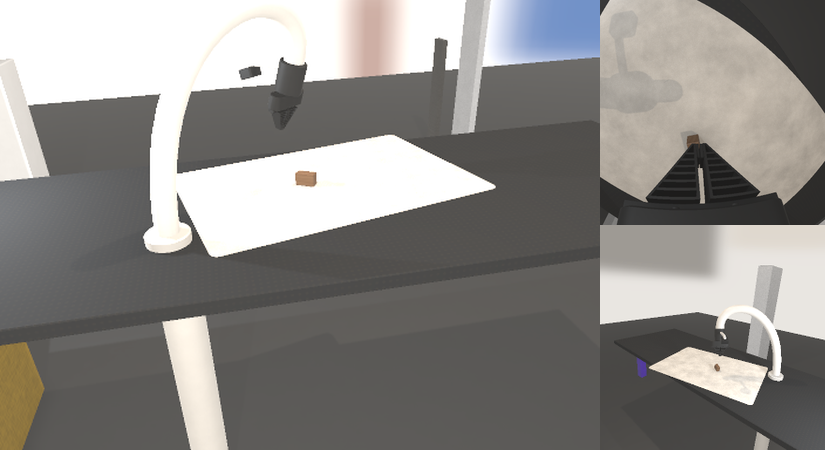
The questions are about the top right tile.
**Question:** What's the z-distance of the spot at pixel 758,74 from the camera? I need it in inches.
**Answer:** Roughly 9.5 inches.

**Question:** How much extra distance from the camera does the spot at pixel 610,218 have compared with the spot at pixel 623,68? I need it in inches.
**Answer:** Roughly 29.4 inches.

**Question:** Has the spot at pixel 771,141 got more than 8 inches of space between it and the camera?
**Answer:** Yes.

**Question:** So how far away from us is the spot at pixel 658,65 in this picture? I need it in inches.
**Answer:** Roughly 8.5 inches.

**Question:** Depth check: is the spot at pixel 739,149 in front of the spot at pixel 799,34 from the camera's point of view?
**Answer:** Yes.

